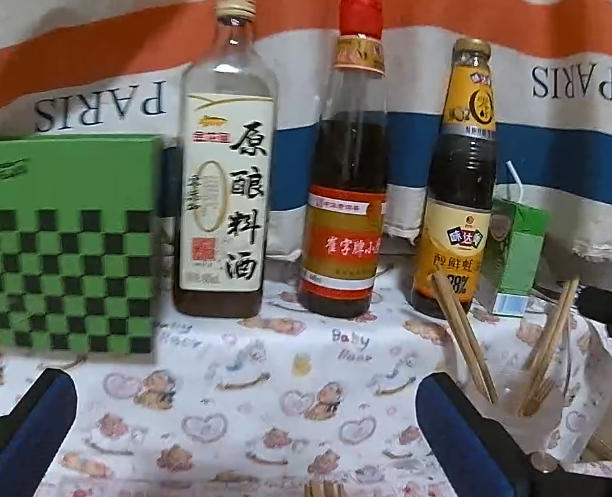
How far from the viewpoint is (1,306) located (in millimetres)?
197

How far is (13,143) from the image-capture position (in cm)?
17.4

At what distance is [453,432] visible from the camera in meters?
0.09

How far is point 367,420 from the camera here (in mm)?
331

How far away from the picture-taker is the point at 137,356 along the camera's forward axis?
0.835ft

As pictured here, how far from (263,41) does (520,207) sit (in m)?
0.27

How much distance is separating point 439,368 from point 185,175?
10.49 inches

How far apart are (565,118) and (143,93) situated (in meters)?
0.42

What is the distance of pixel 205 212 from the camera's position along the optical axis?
27.4cm

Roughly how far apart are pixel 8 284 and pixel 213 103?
0.583ft

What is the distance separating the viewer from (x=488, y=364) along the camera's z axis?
1.154 ft

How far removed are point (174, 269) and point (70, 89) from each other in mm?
190

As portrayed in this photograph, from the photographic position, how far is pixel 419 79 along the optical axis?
0.32m

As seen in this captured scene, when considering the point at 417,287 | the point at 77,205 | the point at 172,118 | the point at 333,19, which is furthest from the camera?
the point at 417,287

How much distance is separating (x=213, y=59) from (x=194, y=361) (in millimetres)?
214

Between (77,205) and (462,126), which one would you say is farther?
(462,126)

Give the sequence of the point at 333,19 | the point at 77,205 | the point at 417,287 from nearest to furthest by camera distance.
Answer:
1. the point at 77,205
2. the point at 333,19
3. the point at 417,287

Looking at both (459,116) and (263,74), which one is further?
(459,116)

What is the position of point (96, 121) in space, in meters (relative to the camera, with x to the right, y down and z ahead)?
(-0.182, -0.115, 0.311)

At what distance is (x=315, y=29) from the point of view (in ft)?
0.94

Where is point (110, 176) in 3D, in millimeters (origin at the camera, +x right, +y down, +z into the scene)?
(-104, -40, 198)

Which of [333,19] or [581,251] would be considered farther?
[581,251]

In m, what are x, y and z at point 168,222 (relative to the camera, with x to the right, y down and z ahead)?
(-0.102, -0.020, 0.289)
